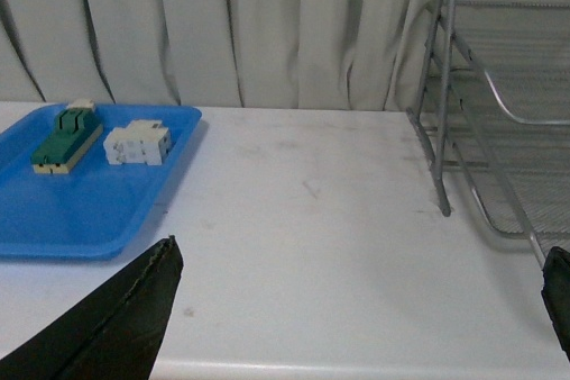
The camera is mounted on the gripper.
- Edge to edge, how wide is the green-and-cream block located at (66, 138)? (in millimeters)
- 56 mm
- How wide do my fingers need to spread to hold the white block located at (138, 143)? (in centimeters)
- 8.5 cm
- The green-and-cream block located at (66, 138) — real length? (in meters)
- 0.120 m
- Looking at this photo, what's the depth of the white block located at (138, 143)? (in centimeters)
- 59.3 cm
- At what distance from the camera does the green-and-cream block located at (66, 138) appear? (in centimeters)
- 60.5 cm
